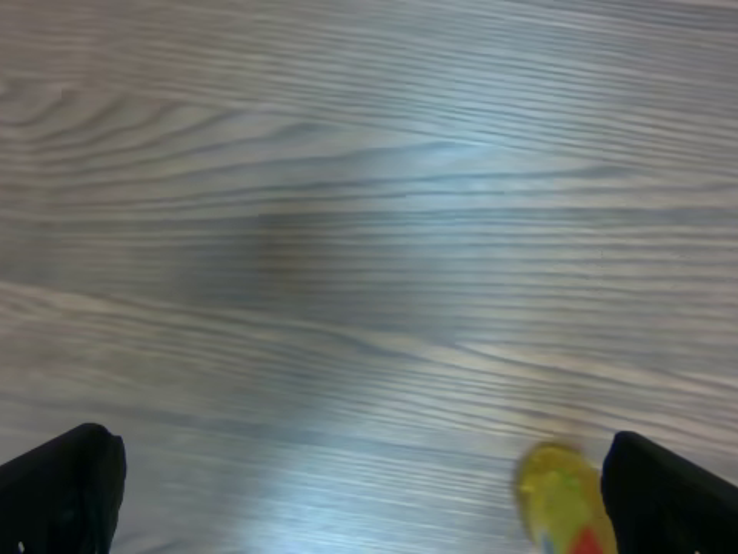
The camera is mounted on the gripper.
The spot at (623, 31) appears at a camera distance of 28.9 cm.
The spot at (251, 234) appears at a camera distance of 30.4 cm.
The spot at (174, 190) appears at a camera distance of 29.9 cm.
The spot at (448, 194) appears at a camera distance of 30.2 cm.
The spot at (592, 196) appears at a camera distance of 30.2 cm.
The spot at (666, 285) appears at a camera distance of 31.1 cm.
